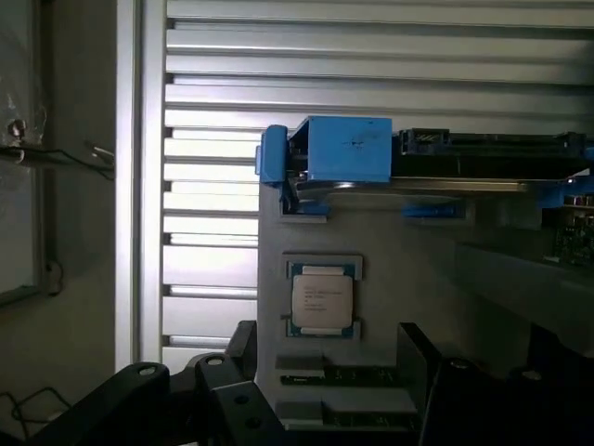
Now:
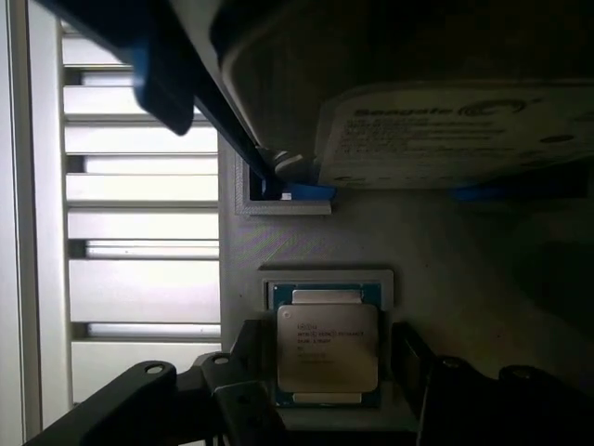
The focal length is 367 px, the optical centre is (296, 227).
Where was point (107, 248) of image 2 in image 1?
[186, 239]
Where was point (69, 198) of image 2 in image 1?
[165, 207]
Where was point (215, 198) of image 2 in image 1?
[257, 210]
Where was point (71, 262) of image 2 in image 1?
[164, 247]
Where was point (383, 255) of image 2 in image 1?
[357, 247]
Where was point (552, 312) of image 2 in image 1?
[459, 285]
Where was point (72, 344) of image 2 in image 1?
[163, 298]
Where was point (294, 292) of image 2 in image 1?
[303, 267]
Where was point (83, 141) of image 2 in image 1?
[175, 172]
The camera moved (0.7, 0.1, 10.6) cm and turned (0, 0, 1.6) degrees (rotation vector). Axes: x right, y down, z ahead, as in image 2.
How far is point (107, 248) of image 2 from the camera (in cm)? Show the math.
Same point in image 1: (186, 239)
Lens distortion: small
Without the rotation = (186, 239) rotated by (0, 0, -1.6) degrees = (186, 242)
Shift in x = 186 - 107 = 79 px
Pixels from centre = 186 - 296 = -110 px
Depth = (focal length * move right - pixels from centre * move ahead) / shift = (367 * 0.7 - (-110) * 10.6) / 79 = (256.9 - (-1166)) / 79 = 1422.9 / 79 = 18.0 cm
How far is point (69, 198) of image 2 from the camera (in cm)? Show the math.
Same point in image 1: (165, 207)
Lens distortion: small
Without the rotation = (165, 207) rotated by (0, 0, -1.6) degrees = (164, 211)
Shift in x = 164 - 69 = 95 px
Pixels from centre = 164 - 296 = -132 px
Depth = (focal length * move right - pixels from centre * move ahead) / shift = (367 * 0.7 - (-132) * 10.6) / 95 = (256.9 - (-1399.2)) / 95 = 1656.1 / 95 = 17.4 cm
